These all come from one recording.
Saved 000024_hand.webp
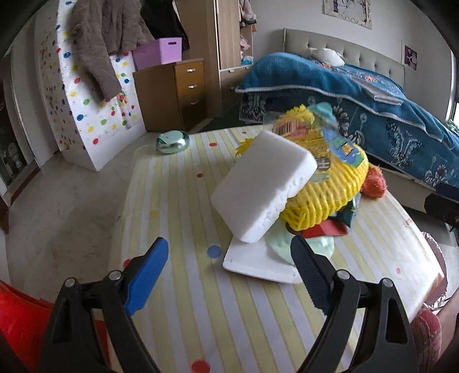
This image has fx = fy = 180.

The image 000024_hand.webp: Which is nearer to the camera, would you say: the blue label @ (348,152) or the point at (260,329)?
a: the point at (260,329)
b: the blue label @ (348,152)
a: the point at (260,329)
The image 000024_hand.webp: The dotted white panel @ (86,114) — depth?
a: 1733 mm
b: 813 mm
b: 813 mm
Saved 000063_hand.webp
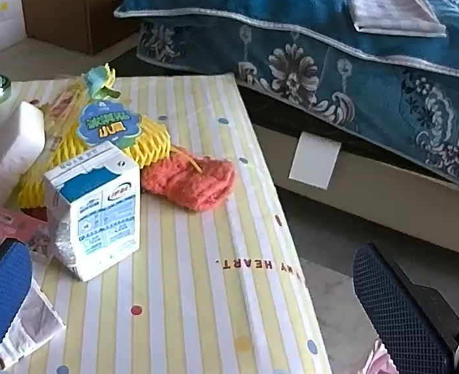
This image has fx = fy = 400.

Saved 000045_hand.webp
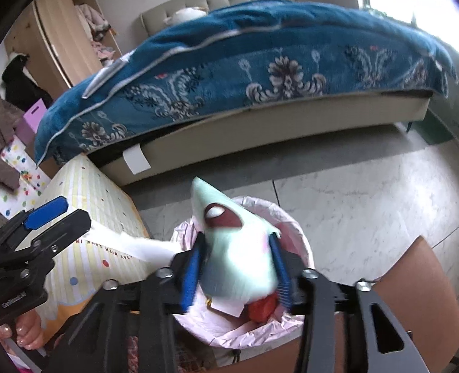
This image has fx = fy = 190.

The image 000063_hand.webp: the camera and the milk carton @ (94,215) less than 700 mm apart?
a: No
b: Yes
b: Yes
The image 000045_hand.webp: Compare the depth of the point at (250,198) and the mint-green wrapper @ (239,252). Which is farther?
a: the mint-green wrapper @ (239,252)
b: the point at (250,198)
b: the point at (250,198)
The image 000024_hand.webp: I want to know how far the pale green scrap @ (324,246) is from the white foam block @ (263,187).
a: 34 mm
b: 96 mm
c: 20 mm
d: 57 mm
b: 96 mm
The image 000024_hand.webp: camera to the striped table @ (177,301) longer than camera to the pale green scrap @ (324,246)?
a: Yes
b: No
b: No
